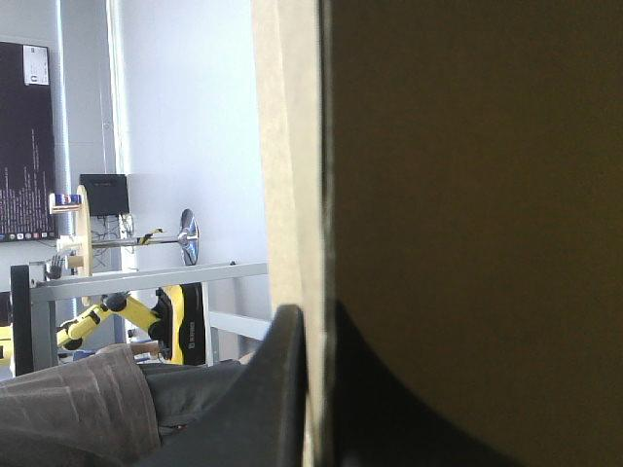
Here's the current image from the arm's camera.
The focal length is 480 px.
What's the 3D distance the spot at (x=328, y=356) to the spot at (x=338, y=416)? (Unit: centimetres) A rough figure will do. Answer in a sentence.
The 3D distance between the spot at (x=328, y=356) and the spot at (x=338, y=416) comes to 2 cm.
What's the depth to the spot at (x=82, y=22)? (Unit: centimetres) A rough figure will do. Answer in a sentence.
Seen from the camera, the spot at (x=82, y=22) lies at a depth of 386 cm.
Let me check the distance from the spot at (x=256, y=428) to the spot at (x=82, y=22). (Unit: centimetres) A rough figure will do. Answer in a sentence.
The straight-line distance between the spot at (x=256, y=428) and the spot at (x=82, y=22) is 446 cm.
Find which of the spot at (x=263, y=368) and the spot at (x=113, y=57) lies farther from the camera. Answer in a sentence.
Between the spot at (x=263, y=368) and the spot at (x=113, y=57), the greater distance from the camera belongs to the spot at (x=113, y=57).
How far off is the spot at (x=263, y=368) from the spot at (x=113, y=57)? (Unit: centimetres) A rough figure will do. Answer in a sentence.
The spot at (x=113, y=57) and the spot at (x=263, y=368) sit about 434 cm from each other.
